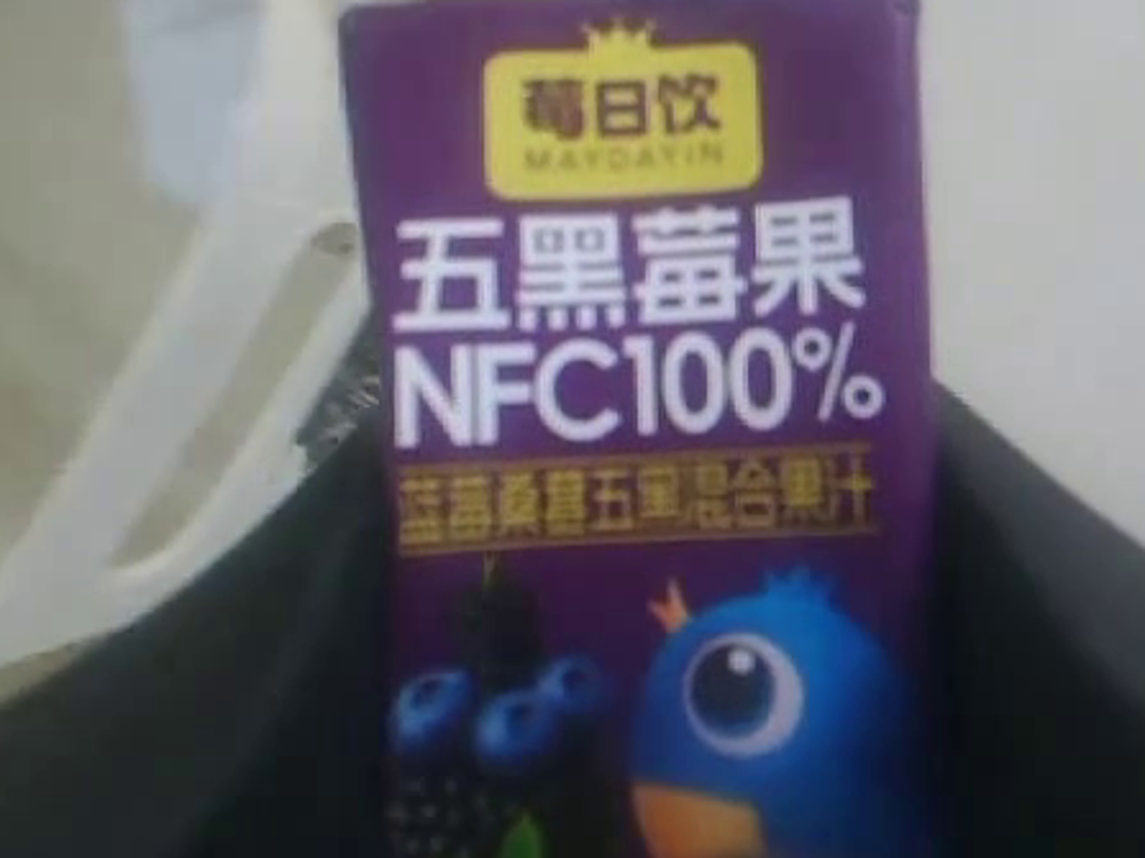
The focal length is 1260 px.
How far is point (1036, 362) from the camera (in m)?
0.284
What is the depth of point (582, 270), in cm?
10.1
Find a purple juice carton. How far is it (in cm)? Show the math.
Location: (641, 213)
Edge pixels: (391, 460), (934, 435)
Size in the image = √((934 - 391)² + (460 - 435)²) = 544 px
True size ≈ 4.3 cm
Depth = focal length · true size / size in the image = 1260 · 4.3 / 544 = 10.0 cm
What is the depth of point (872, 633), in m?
0.099
